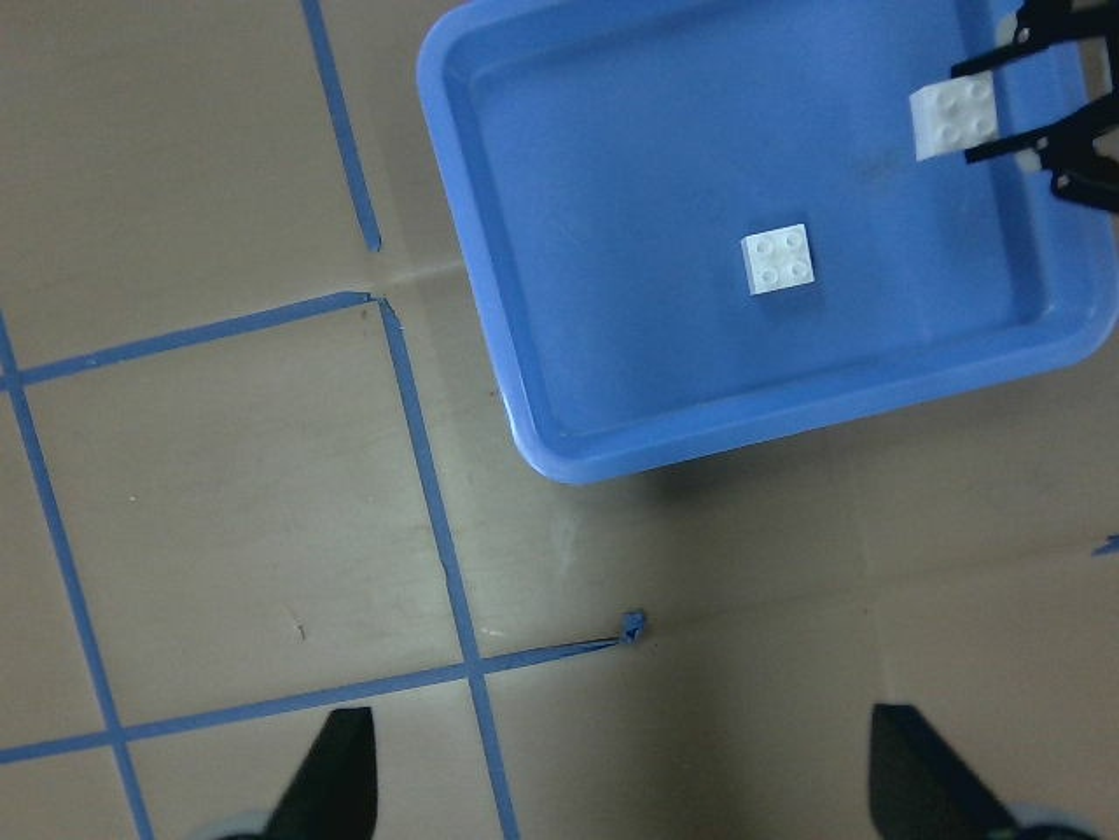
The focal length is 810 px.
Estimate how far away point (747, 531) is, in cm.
48.8
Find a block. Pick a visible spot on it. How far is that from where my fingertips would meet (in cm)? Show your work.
Where the fingertips would meet: at (626, 713), depth ≈ 16.0 cm
Block: at (778, 261), depth ≈ 44.7 cm
Ahead = object depth − fingertip depth = 44.7 − 16.0 = 28.7 cm
Right of the fingertips ≈ 10.5 cm
Down from the fingertips ≈ -14.5 cm
Total distance = √(ahead² + right² + down²) = √(28.7² + 10.5² + (-14.5)²) = 33.8 cm
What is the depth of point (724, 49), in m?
0.452
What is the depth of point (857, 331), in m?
0.470
